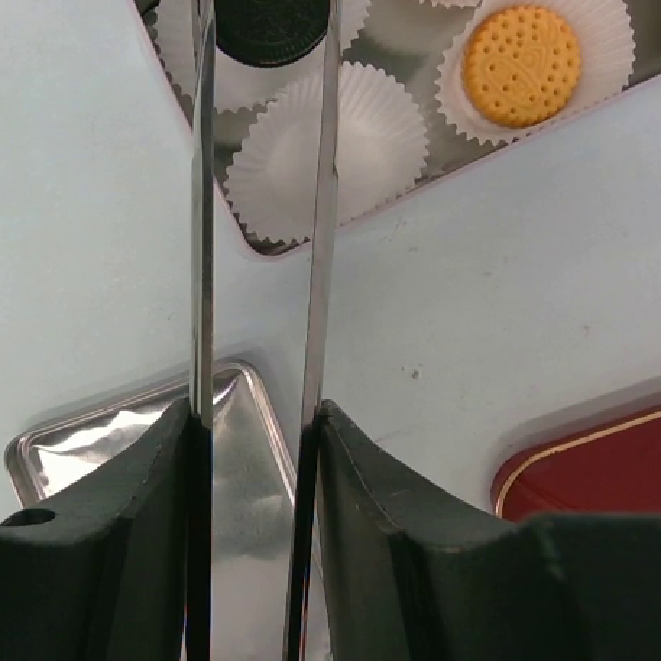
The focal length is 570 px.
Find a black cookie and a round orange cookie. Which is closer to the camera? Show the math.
Black cookie: pixel (272, 28), depth ≈ 18.6 cm
Round orange cookie: pixel (519, 62), depth ≈ 23.3 cm
Comparison: 18.6 < 23.3
Closer to the camera: black cookie
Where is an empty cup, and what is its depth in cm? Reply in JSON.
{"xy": [375, 141], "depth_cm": 23.3}
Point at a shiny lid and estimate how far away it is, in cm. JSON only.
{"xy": [103, 443], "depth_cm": 25.7}
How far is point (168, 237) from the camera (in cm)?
24.9
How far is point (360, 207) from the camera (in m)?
0.22
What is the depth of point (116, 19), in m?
0.23
